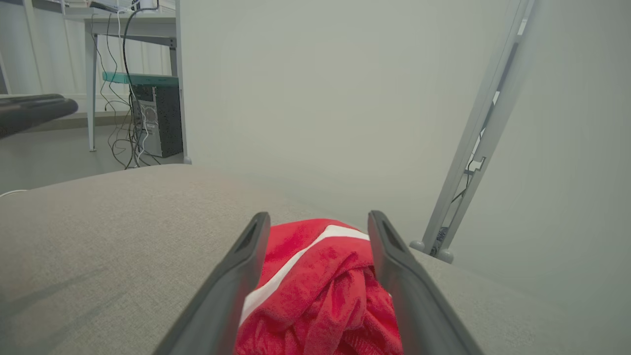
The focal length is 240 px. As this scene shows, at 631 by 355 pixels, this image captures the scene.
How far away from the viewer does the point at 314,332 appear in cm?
16.3

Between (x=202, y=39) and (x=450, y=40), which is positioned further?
(x=202, y=39)

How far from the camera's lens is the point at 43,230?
0.987 feet

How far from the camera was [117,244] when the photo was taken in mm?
293

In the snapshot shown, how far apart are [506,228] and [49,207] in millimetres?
884

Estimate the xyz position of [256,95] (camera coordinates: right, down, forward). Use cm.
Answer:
(-19.1, -32.9, 78.3)

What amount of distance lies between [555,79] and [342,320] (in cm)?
61.8

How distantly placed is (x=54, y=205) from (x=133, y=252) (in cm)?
20.3

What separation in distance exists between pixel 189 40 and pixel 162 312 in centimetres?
94.0

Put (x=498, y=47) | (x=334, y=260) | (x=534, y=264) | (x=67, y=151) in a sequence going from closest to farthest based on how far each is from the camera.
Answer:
(x=334, y=260)
(x=498, y=47)
(x=534, y=264)
(x=67, y=151)

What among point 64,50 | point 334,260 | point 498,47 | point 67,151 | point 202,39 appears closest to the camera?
point 334,260

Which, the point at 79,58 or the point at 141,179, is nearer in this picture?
the point at 141,179

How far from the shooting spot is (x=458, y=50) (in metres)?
0.513

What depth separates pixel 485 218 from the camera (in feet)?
1.923

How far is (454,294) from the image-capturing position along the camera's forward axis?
0.308 meters

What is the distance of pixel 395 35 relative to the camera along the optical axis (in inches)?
22.01

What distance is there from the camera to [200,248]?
0.307m

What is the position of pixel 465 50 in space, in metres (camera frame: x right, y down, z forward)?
(0.320, -0.314, 0.507)

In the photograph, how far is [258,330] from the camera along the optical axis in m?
0.179

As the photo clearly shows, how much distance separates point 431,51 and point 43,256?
74.6 centimetres

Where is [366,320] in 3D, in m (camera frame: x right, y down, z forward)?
(0.037, 0.089, 0.175)

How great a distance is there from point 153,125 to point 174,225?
5.111 ft

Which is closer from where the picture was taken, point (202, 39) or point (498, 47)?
point (498, 47)
